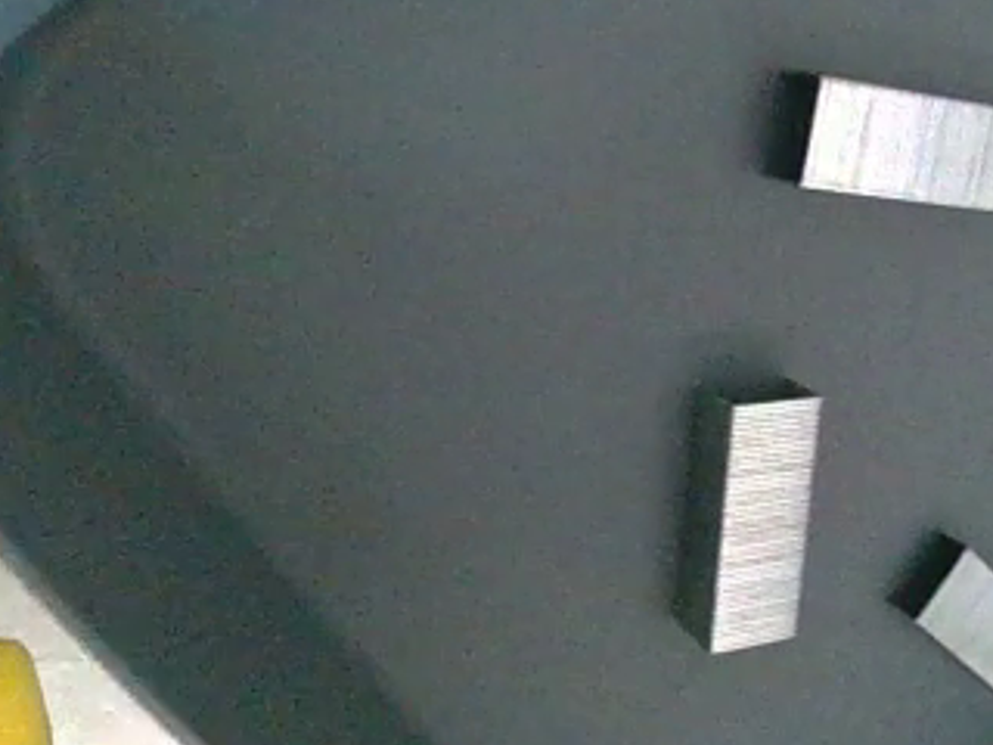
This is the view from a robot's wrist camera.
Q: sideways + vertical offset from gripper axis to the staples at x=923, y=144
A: 0.040 metres right and 0.021 metres up.
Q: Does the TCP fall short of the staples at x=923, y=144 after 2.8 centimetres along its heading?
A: Yes
